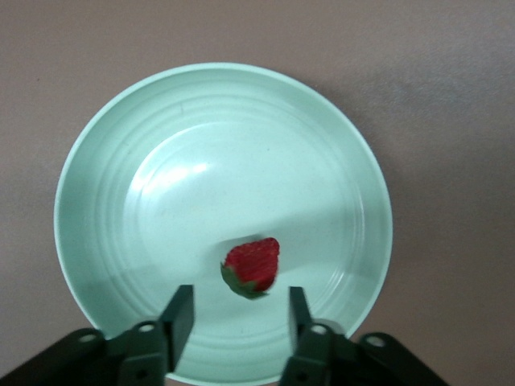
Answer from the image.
plate position in the image	[105, 145]
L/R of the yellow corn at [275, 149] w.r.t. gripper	Can't see any yellow corn.
